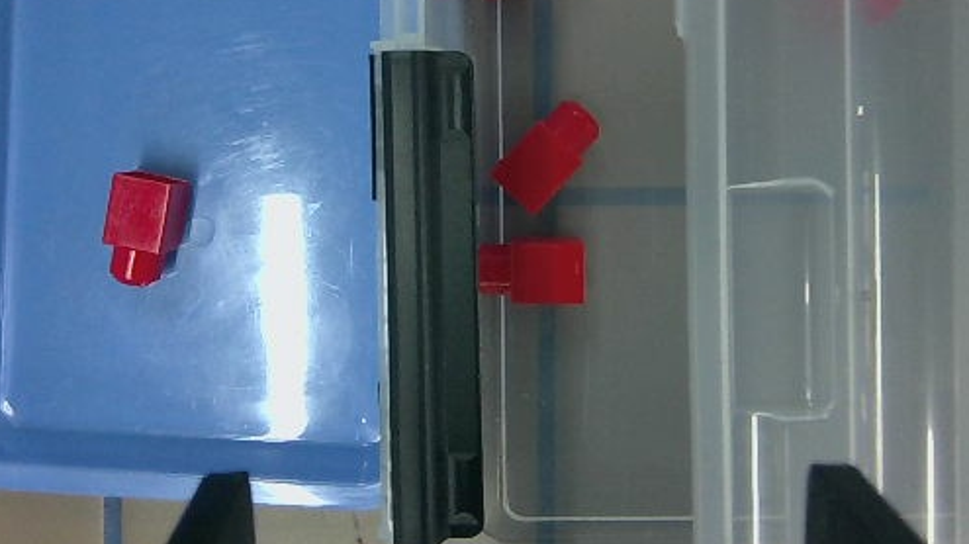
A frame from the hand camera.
(1) How would the gripper need to translate, in its own coordinates, for its tips to touch the red block seen at [149, 206], in centimetres?
Solution: left: 16.9, up: 0.1, forward: 30.0
